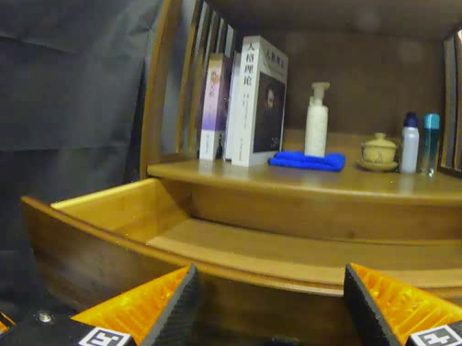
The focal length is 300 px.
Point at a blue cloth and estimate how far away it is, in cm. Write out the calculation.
Pixel: (289, 159)
Edges: (270, 159), (343, 162)
Apparent size = √((343 − 270)² + (162 − 159)²) = 73 px
Real size ≈ 13.9 cm
Depth = focal length × real size ÷ apparent size = 300 × 13.9 ÷ 73 = 57.1 cm
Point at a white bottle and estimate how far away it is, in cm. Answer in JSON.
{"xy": [319, 113], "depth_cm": 60.7}
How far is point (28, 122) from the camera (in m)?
0.682
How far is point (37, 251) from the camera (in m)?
0.225
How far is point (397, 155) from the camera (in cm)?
58.3
